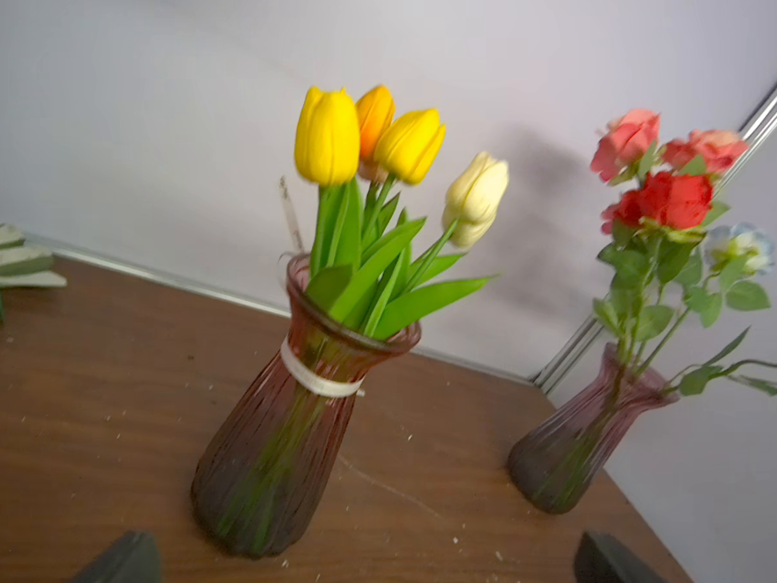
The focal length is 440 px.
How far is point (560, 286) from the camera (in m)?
0.826
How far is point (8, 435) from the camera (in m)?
0.324
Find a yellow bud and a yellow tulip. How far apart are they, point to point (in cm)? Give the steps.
Yellow bud: pixel (376, 107), depth ≈ 27.4 cm
Yellow tulip: pixel (329, 137), depth ≈ 21.5 cm
Difference in the image plane ≈ 4.5 cm
Depth difference = 27.4 - 21.5 = 5.9 cm
Straight-line distance = √(difference in the image plane² + depth difference²) = √(4.5² + 5.9²) = 7.4 cm
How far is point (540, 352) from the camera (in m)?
0.911
